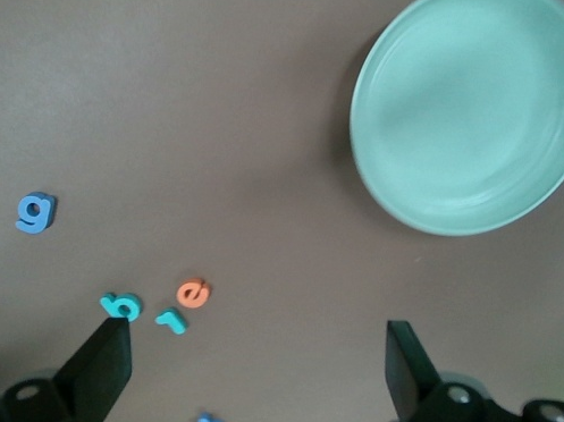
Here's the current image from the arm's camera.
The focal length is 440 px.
to point at the blue plate at (473, 106) how must the gripper move in left right and up down
Use millimetres.

right by 162mm and up by 90mm

What depth would a depth sensor at the camera report for the blue plate at (473, 106), in millimetres?

356mm

